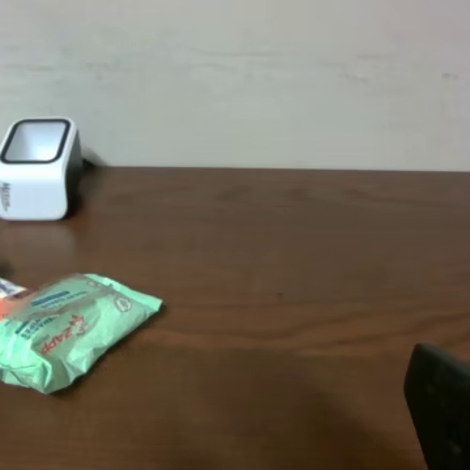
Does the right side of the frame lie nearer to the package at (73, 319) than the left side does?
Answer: no
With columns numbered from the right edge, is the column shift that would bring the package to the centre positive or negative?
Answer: negative
